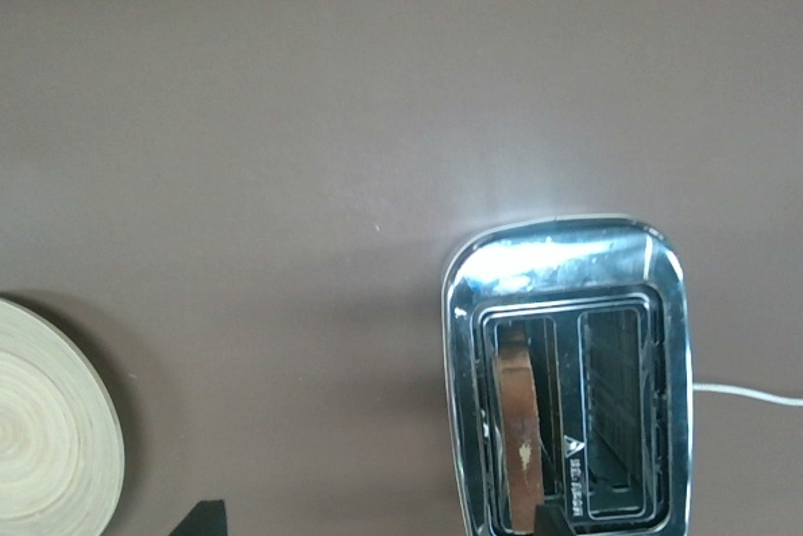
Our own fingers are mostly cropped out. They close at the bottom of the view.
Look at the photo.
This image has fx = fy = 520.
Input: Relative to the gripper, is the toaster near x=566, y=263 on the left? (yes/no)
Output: No.
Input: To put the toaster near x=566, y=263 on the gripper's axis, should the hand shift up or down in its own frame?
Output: Up.
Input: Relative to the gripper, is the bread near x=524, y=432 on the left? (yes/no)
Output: No.
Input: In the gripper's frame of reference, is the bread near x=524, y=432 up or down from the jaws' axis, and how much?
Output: Down 23 millimeters.
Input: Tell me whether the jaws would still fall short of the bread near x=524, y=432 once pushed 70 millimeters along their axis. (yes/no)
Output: Yes.
